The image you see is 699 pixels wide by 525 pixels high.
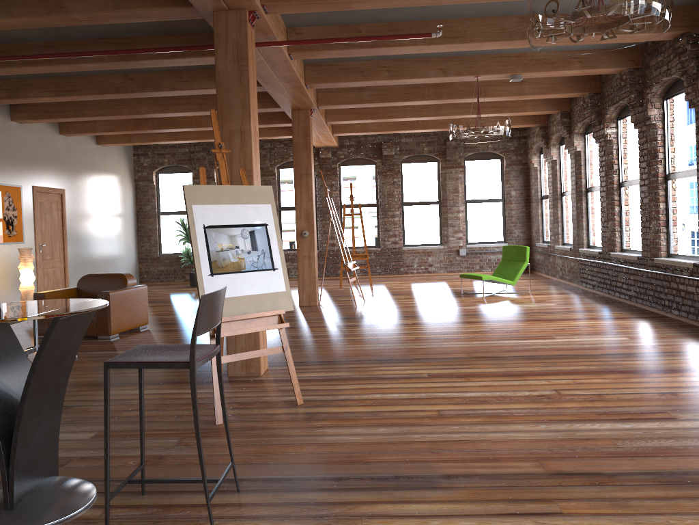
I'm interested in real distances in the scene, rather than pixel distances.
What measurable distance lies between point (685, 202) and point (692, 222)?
29 cm

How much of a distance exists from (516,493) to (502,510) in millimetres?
187

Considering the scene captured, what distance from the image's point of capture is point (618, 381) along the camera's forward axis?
14.9 feet

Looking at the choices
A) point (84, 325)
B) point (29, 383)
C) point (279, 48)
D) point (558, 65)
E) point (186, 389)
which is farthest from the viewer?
point (558, 65)

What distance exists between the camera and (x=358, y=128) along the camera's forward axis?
12.3m

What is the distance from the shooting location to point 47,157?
1076 centimetres

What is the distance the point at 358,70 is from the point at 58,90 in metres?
4.06

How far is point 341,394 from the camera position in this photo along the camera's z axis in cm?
448

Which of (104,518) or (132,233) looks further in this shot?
(132,233)

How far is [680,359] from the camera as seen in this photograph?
513 cm

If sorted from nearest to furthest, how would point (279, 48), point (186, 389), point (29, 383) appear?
1. point (29, 383)
2. point (186, 389)
3. point (279, 48)

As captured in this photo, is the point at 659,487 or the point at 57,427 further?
the point at 57,427

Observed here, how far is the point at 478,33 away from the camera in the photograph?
640 cm

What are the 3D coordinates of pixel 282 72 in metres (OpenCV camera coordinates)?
(-0.79, -1.92, 7.15)

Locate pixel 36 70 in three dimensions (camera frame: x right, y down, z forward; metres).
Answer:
(-3.54, -1.85, 6.84)

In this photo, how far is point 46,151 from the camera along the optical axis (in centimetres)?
1072

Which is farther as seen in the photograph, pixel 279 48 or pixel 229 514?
pixel 279 48

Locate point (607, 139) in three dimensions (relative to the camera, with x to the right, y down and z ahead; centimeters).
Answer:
(389, -143, 913)

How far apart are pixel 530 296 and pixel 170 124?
22.9 ft

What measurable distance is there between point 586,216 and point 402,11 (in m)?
6.04

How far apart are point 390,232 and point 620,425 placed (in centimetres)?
1074

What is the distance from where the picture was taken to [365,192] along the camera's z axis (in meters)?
14.4

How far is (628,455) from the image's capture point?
3.13m
